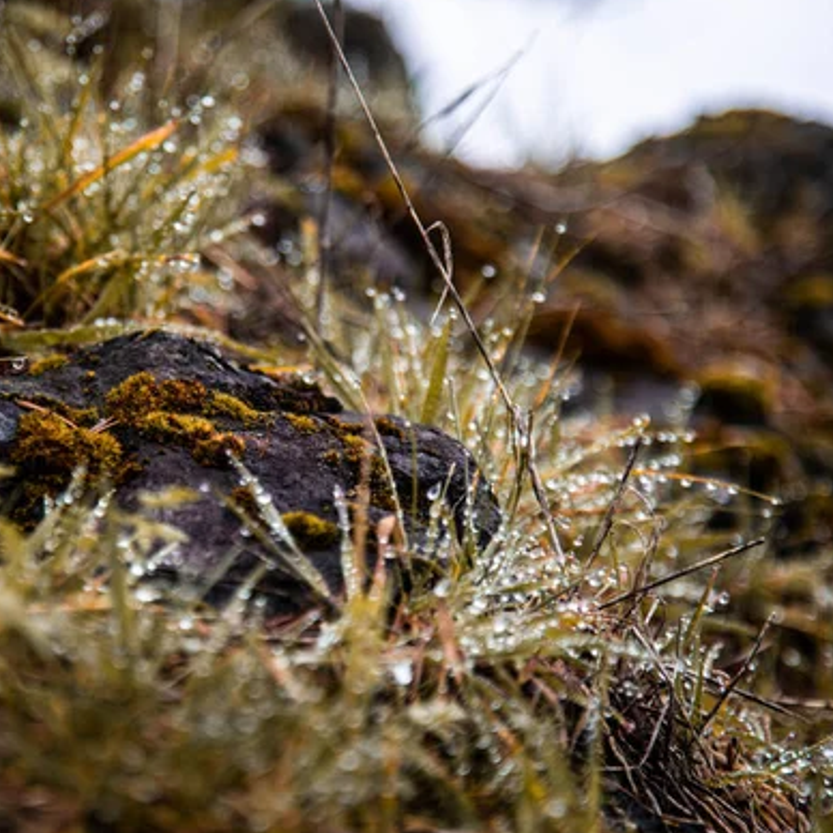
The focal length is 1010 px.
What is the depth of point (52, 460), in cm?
33.1
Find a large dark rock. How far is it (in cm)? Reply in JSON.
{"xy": [202, 454], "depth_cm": 33.8}
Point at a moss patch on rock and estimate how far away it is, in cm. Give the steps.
Pixel: (63, 447)
Opposite edges: (16, 436), (121, 458)
Size in the image = sqrt((121 - 16)^2 + (458 - 436)^2) = 107 px
Physical size ≈ 3.6 cm
Distance = focal length * physical size / size in the image = 1010 * 3.6 / 107 = 34.0 cm
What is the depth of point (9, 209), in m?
0.45
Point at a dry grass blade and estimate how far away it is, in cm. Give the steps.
Pixel: (685, 572)
Opposite edges: (602, 606), (765, 537)
Size in the image = sqrt((765 - 602)^2 + (606 - 537)^2) = 177 px
Physical size ≈ 5.6 cm
Distance = focal length * physical size / size in the image = 1010 * 5.6 / 177 = 32.0 cm
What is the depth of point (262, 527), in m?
0.31
